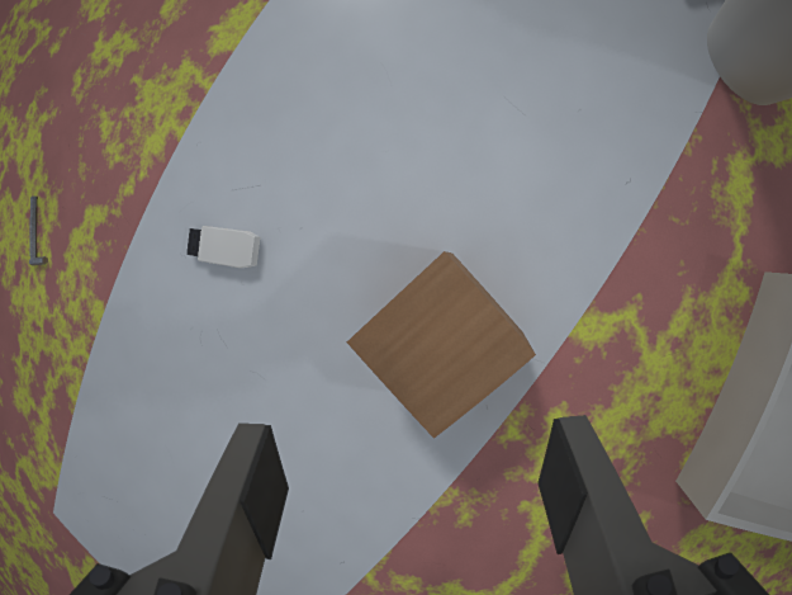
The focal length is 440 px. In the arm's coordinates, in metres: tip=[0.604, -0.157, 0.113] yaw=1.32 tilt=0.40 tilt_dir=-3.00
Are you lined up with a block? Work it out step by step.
Block: pixel (442, 344)
Spot straight below the gripper: (434, 397)
Error right in the picture ~ 0.002 m
Error up in the picture ~ 0.019 m
Picture right, in the arm's axes = (cos(yaw), sin(yaw)) = (cos(1.32), sin(1.32)) = (0.248, 0.969)
Picture up, in the arm's axes = (-sin(yaw), cos(yaw)) = (-0.969, 0.248)
Move = error right * picture right + error up * picture up = 0.002 * (0.248, 0.969) + 0.019 * (-0.969, 0.248) = (-0.018, 0.007) m
Goal = tip + move = (0.604, -0.157) + (-0.018, 0.007) = (0.586, -0.150) m
Distance to move = sqrt((-0.018)**2 + 0.007**2) = 0.019 m
Lined up (within 0.02 m)? 0.019 < 0.02, so yes
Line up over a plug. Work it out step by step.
Plug: pixel (223, 246)
Spot straight below the gripper: (434, 397)
Error right in the picture ~ -0.106 m
Error up in the picture ~ 0.059 m
Picture right, in the arm's axes = (cos(yaw), sin(yaw)) = (cos(1.32), sin(1.32)) = (0.248, 0.969)
Picture up, in the arm's axes = (-sin(yaw), cos(yaw)) = (-0.969, 0.248)
Move = error right * picture right + error up * picture up = -0.106 * (0.248, 0.969) + 0.059 * (-0.969, 0.248) = (-0.083, -0.088) m
Goal = tip + move = (0.604, -0.157) + (-0.083, -0.088) = (0.521, -0.245) m
Distance to move = sqrt((-0.083)**2 + (-0.088)**2) = 0.121 m
Lined up before the move (within 0.02 m)? 0.121 >= 0.02, so no
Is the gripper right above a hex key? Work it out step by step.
Hex key: pixel (33, 235)
Spot straight below the gripper: (434, 397)
Error right in the picture ~ -0.287 m
Error up in the picture ~ 0.082 m
Picture right, in the arm's axes = (cos(yaw), sin(yaw)) = (cos(1.32), sin(1.32)) = (0.248, 0.969)
Picture up, in the arm's axes = (-sin(yaw), cos(yaw)) = (-0.969, 0.248)
Move = error right * picture right + error up * picture up = -0.287 * (0.248, 0.969) + 0.082 * (-0.969, 0.248) = (-0.151, -0.258) m
Goal = tip + move = (0.604, -0.157) + (-0.151, -0.258) = (0.453, -0.415) m
Distance to move = sqrt((-0.151)**2 + (-0.258)**2) = 0.299 m
Lined up (within 0.02 m)? 0.299 >= 0.02, so no
